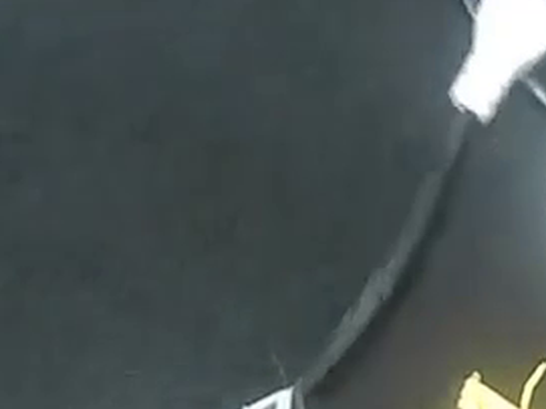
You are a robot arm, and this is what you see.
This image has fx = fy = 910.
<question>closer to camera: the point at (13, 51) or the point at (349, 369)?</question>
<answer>the point at (349, 369)</answer>
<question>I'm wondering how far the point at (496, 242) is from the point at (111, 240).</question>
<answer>roughly 10.3 centimetres</answer>
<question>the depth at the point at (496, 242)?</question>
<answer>roughly 24.7 centimetres</answer>
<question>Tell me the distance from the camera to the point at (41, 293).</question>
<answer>roughly 24.0 centimetres</answer>
